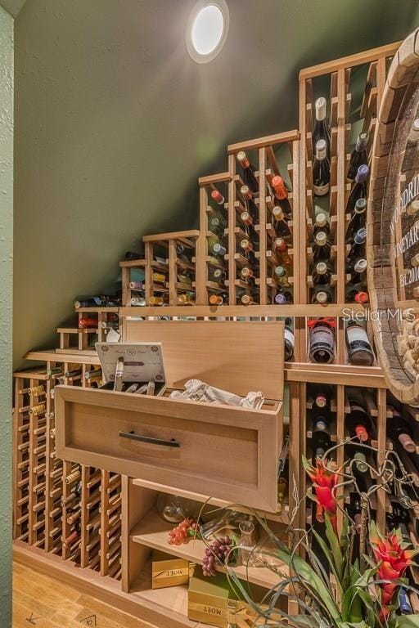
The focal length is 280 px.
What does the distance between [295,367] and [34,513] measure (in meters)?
1.61

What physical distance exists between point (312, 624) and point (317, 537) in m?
0.11

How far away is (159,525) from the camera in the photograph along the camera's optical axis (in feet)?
3.78

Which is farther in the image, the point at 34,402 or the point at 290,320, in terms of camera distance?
the point at 34,402

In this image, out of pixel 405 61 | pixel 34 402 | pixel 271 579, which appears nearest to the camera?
pixel 405 61

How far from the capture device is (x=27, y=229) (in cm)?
105

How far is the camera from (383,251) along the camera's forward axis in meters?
0.61

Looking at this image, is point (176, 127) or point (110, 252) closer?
point (176, 127)

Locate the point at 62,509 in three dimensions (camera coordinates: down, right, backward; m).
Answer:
(1.01, -0.76, -1.44)

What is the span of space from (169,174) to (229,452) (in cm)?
121

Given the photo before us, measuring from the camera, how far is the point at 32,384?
56.6 inches

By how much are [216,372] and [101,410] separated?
0.37 metres

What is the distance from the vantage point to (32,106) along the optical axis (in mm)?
784

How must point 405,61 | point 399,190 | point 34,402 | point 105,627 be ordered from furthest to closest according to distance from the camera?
point 34,402 > point 105,627 > point 399,190 > point 405,61

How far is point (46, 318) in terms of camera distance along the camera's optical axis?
4.75 feet

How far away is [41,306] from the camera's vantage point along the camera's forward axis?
1.37 meters

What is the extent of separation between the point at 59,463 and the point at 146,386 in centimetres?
112

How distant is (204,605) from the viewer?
0.99 metres

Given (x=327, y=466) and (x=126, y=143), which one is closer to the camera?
(x=327, y=466)

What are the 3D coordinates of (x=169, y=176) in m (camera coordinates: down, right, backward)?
(-0.65, -0.19, -1.31)

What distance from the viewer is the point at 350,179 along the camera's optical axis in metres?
0.98

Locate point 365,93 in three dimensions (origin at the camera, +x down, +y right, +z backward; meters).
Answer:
(-0.70, 0.50, -0.89)

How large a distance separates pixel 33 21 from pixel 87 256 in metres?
0.82
